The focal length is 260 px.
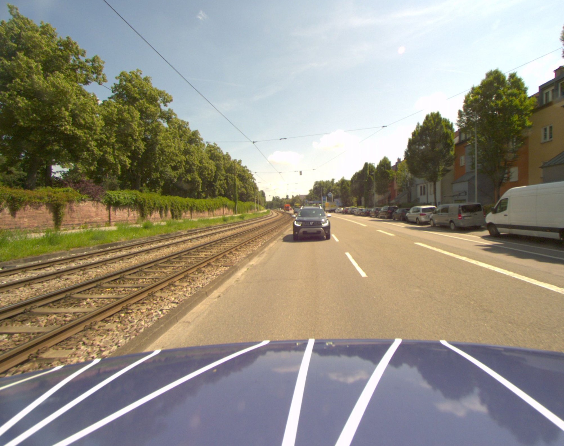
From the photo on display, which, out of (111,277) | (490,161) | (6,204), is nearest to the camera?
(111,277)

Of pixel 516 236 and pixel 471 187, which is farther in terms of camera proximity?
pixel 471 187

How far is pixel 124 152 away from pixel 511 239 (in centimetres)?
2760

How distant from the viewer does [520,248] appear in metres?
9.68

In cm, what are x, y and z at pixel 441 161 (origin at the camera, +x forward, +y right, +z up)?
(2673, 1813, 692)

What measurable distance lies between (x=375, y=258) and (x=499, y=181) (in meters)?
18.8

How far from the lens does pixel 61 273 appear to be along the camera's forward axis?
318 inches

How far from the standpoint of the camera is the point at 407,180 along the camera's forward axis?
36876 millimetres

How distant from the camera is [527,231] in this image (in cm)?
1040

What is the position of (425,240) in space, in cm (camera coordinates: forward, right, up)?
(1180, 703, -83)

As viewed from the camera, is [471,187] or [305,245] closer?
[305,245]

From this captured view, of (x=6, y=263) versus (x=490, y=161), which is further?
(x=490, y=161)

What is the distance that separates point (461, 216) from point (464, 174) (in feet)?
53.9

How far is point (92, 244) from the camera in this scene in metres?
11.6

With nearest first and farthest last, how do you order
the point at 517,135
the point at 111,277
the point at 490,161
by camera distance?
1. the point at 111,277
2. the point at 517,135
3. the point at 490,161

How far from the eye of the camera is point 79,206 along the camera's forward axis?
18741 millimetres

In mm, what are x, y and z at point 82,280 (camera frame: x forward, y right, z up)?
(7166, -4926, -1403)

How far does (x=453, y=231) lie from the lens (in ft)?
55.6

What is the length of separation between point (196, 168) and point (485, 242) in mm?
39494

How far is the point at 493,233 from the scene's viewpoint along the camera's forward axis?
41.7ft

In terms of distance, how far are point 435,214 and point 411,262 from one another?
15.0 metres

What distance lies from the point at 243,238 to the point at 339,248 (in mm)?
6787

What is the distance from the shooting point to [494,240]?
12.5m
